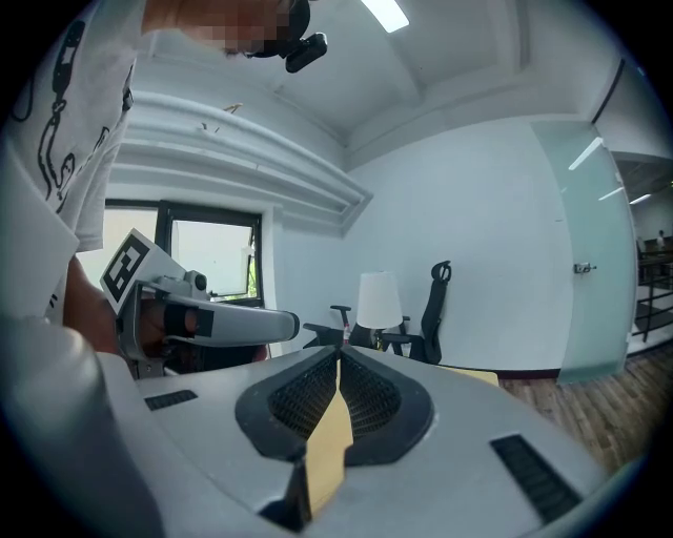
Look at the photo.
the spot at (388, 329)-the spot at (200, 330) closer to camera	The spot at (200, 330).
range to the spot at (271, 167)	45 inches.
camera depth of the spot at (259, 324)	4 inches.
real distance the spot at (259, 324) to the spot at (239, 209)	64 inches.
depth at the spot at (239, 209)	53 inches.
